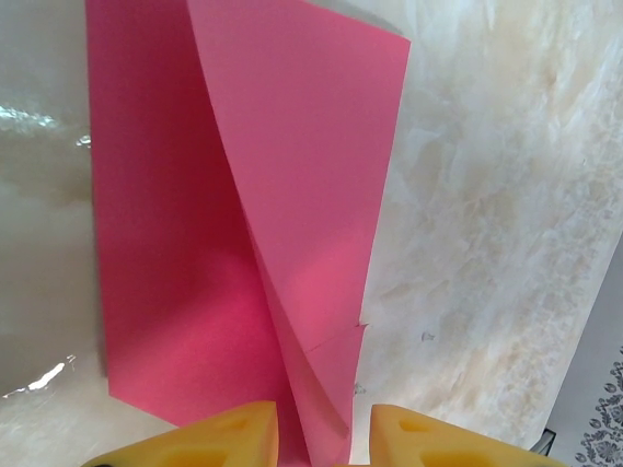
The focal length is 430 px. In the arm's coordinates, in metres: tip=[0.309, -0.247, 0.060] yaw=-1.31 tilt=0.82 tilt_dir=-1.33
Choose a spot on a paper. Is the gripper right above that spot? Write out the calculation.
Paper: pixel (244, 117)
Spot straight below the gripper: (209, 339)
Offset right in the image ≈ 0.018 m
Offset up in the image ≈ 0.057 m
Image right, in the arm's axes = (cos(yaw), sin(yaw)) = (cos(-1.31), sin(-1.31)) = (0.258, -0.966)
Image up, in the arm's axes = (-sin(yaw), cos(yaw)) = (0.966, 0.258)
Move = offset right · image right + offset up · image up = 0.018 · (0.258, -0.966) + 0.057 · (0.966, 0.258) = (0.060, -0.003) m
New position = tip + move = (0.309, -0.247) + (0.060, -0.003) = (0.369, -0.250) m
Length of the move = √(0.060² + (-0.003)²) = 0.060 m
Lined up (within 0.02 m)? 0.060 ≥ 0.02, so no
